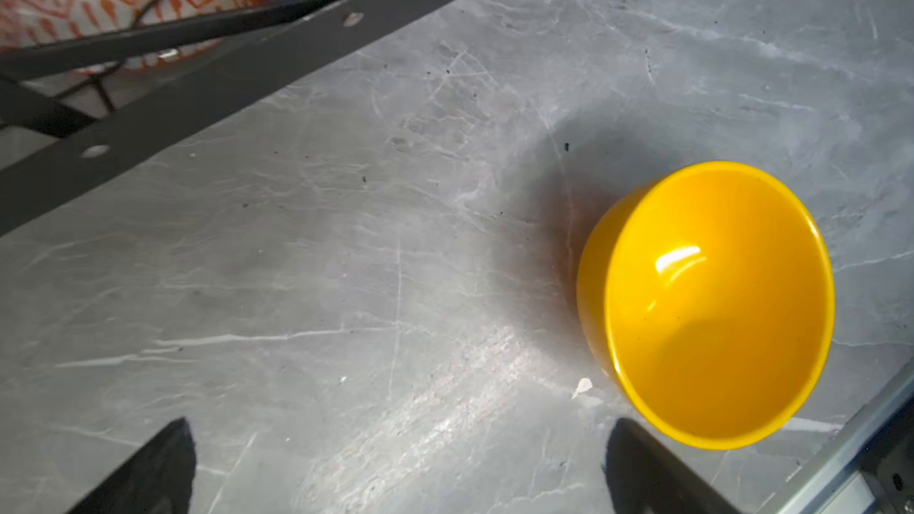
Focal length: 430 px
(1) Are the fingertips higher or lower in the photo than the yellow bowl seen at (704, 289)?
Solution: Lower.
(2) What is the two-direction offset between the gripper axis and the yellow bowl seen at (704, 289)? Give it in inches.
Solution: Right by 6.2 inches and down by 2.0 inches.
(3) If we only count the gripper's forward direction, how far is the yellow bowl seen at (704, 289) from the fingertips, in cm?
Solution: 11.5 centimeters.
